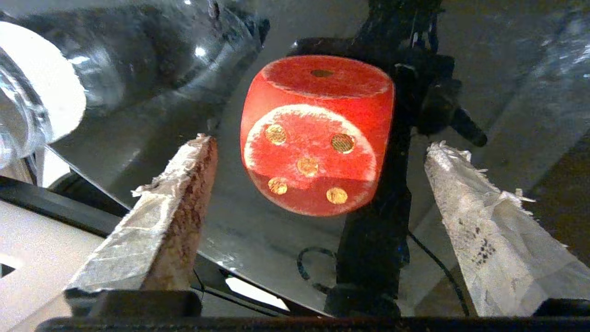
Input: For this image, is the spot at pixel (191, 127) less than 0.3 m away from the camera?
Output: yep
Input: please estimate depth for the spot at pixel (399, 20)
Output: 0.124 m
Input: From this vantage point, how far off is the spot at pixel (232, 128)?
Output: 0.170 m
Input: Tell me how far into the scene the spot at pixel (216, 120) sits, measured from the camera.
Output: 0.171 m
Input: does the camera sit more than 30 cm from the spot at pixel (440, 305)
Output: nope
